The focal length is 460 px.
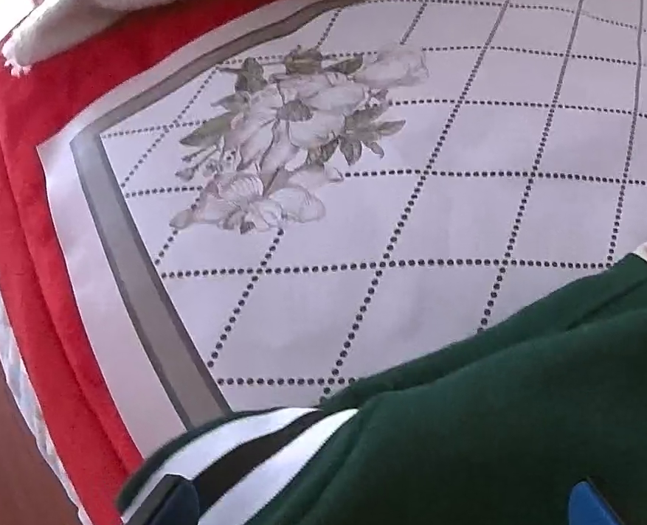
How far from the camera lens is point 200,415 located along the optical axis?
192 millimetres

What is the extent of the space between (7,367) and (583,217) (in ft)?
1.369

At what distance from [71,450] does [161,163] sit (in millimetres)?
172

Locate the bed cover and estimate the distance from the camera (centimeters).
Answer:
(451, 178), 23.1 centimeters

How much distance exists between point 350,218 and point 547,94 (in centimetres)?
15.2

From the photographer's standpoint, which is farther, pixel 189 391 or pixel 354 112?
pixel 354 112

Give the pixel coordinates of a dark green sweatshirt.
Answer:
(562, 436)

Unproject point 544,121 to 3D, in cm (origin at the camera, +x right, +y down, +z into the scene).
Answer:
(12.7, -9.0, 23.9)

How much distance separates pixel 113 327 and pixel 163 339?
0.033m

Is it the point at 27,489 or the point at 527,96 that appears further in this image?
the point at 27,489

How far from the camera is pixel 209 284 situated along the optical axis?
219 mm

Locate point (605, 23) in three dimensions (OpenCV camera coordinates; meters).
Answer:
(0.208, -0.202, 0.269)

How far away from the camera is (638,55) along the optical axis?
25.4 cm

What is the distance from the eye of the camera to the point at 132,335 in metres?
0.213

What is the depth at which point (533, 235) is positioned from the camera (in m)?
0.212

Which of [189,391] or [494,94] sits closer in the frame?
[189,391]

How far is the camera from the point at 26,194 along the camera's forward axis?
0.283m

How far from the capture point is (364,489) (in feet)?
0.395

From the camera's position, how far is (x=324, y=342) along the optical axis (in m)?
0.203
